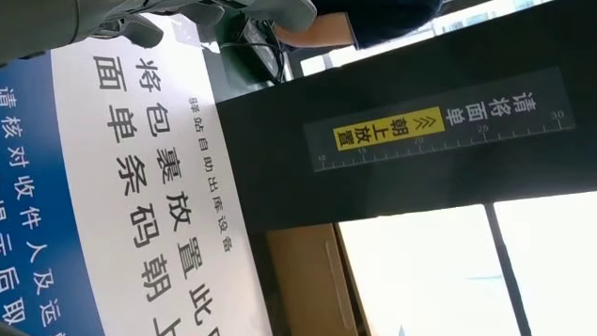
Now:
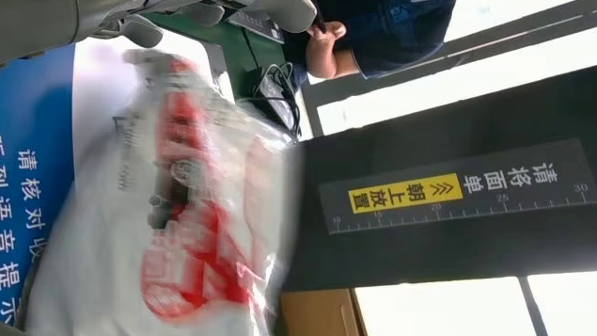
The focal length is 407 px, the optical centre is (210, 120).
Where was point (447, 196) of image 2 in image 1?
[430, 129]
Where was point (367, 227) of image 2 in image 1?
[351, 163]
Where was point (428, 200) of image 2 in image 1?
[411, 134]
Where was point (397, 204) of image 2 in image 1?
[381, 140]
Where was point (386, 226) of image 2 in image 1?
[370, 161]
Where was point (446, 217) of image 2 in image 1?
[427, 150]
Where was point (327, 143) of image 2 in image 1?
[310, 84]
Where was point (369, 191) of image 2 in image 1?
[354, 128]
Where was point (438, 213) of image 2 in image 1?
[420, 146]
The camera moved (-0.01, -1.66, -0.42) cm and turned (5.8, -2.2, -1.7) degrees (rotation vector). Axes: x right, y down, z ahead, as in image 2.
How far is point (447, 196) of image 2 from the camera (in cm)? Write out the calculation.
Match in image 1: (430, 129)
Lens distortion: small
Corrected for the turn = (430, 129) rotated by (-5.8, 2.2, 1.7) degrees = (452, 178)
Disparity in y = 178 - 196 = -18 px
Pixels from centre = 178 - 120 = 58 px
Depth = (focal length * move down - pixels from centre * move ahead) / disparity = (407 * (-1.66) - 58 * (-0.42)) / (-18) = (-675.62 - (-24.36)) / (-18) = -651.26 / (-18) = 36.2 cm
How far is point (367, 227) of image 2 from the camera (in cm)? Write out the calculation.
Match in image 1: (351, 163)
Lens distortion: small
Corrected for the turn = (351, 163) rotated by (-5.8, 2.2, 1.7) degrees = (369, 211)
Disparity in y = 211 - 227 = -16 px
Pixels from centre = 211 - 120 = 91 px
Depth = (focal length * move down - pixels from centre * move ahead) / disparity = (407 * (-1.66) - 91 * (-0.42)) / (-16) = (-675.62 - (-38.22)) / (-16) = -637.4 / (-16) = 39.8 cm
